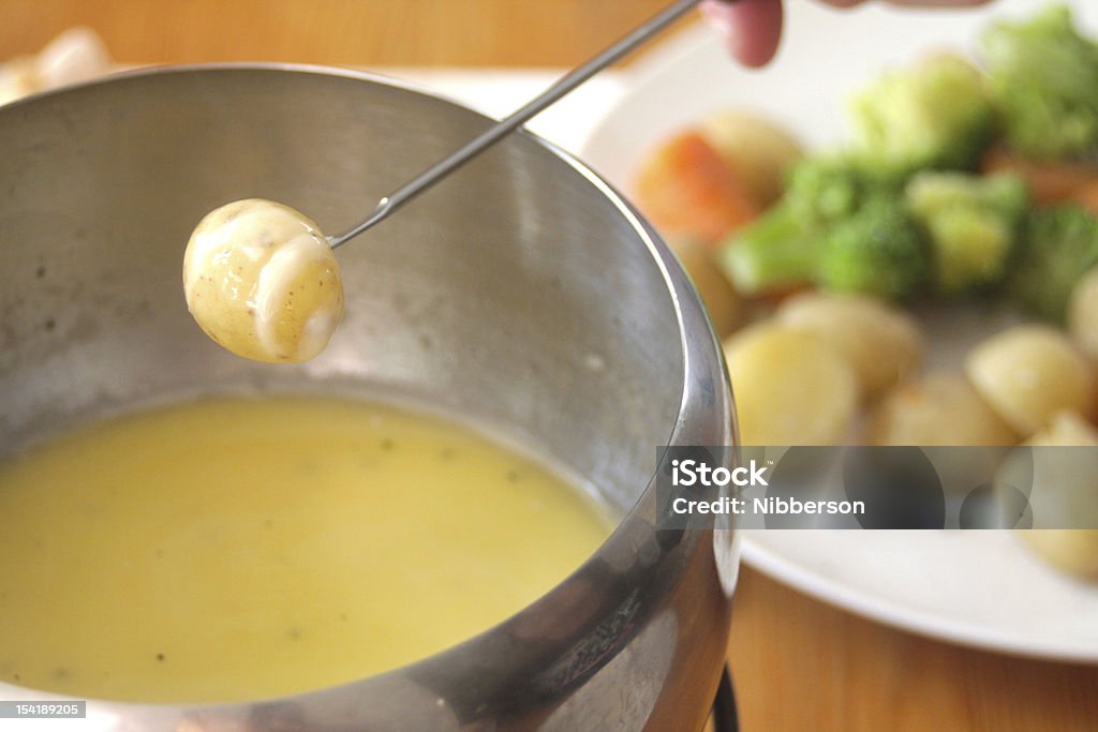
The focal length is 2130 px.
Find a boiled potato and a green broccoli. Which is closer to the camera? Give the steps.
Boiled potato: at (263, 282), depth ~ 41.0 cm
Green broccoli: at (830, 250), depth ~ 64.7 cm
Compare the depths: 41.0 < 64.7
Closer: boiled potato
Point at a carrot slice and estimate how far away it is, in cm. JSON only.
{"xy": [692, 190], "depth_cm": 65.0}
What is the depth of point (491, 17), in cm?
76.7
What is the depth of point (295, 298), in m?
0.41
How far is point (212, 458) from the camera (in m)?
0.52
